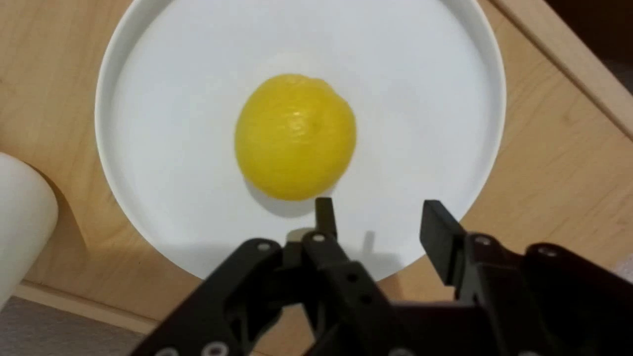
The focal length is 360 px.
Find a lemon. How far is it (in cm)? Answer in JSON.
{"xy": [295, 130], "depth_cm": 18.2}
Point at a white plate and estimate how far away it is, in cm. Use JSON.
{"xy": [403, 53], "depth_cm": 22.0}
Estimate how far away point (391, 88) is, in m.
0.231
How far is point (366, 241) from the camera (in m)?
0.288
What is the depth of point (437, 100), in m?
0.236
